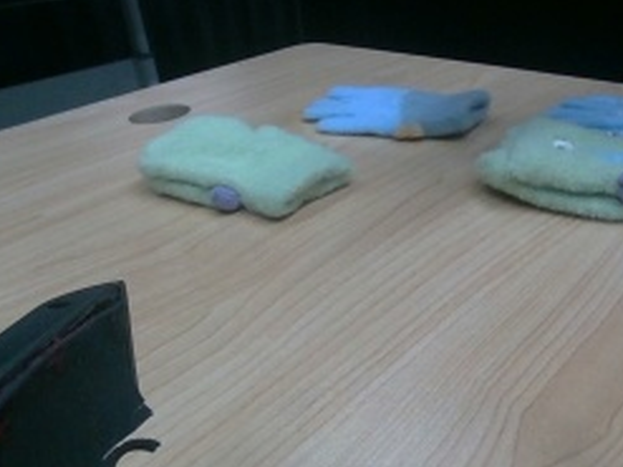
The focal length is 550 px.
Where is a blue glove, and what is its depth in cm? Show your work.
Pixel: (402, 114)
Endpoints: (306, 112), (485, 112)
Size in pixels = 485 − 306 = 179 px
Physical size ≈ 12.7 cm
Distance = focal length × physical size / size in pixels = 550 × 12.7 / 179 = 39.0 cm
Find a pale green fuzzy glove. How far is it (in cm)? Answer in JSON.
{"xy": [583, 172], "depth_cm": 25.6}
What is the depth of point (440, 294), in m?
0.220
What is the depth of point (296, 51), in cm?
60.0
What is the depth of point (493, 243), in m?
0.248
